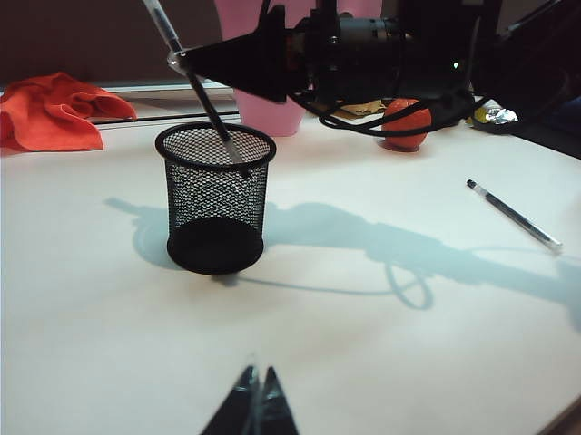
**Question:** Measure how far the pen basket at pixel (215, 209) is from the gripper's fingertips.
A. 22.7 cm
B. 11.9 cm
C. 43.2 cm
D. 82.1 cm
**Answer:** A.

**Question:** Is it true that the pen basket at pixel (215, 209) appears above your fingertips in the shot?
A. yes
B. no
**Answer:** A.

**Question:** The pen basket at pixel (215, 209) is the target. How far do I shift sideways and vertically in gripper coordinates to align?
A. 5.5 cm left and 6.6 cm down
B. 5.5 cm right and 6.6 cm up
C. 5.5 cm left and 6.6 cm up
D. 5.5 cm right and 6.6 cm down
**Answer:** A.

